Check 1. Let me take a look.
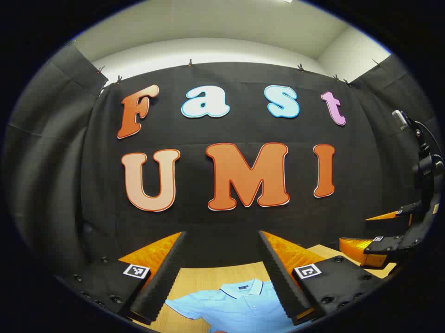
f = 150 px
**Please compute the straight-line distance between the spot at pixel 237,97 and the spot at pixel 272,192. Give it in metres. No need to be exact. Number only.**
0.58

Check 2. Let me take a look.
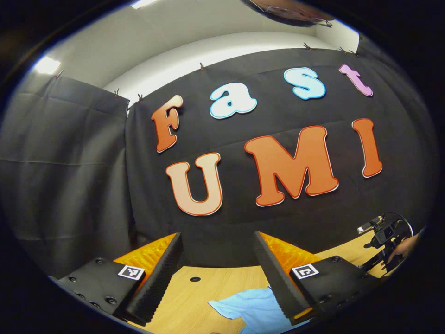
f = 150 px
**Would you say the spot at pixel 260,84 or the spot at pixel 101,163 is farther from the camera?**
spot at pixel 101,163

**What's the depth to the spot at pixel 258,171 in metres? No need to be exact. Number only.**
0.61

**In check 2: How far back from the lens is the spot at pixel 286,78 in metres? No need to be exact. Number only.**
0.61

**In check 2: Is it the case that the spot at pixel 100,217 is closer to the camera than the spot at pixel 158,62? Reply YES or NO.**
YES

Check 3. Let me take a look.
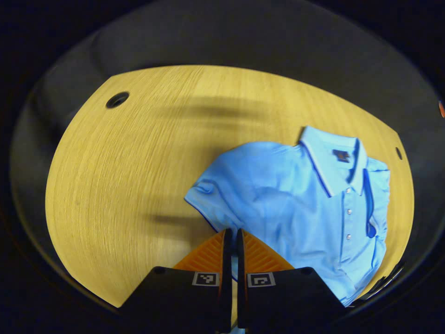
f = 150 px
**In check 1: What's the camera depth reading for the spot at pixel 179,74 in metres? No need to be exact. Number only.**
0.78

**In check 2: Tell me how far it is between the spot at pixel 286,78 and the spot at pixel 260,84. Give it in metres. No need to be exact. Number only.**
0.16

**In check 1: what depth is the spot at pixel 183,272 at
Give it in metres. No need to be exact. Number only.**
0.55

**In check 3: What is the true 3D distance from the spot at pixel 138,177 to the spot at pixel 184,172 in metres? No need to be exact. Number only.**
0.07

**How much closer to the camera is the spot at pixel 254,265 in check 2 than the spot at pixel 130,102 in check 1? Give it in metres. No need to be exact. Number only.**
0.15

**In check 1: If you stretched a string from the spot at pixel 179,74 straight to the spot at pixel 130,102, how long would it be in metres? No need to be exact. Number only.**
0.38

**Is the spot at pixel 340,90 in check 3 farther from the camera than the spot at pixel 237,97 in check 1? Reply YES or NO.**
NO

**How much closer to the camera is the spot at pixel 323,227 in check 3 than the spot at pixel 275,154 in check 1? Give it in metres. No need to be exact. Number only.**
0.49

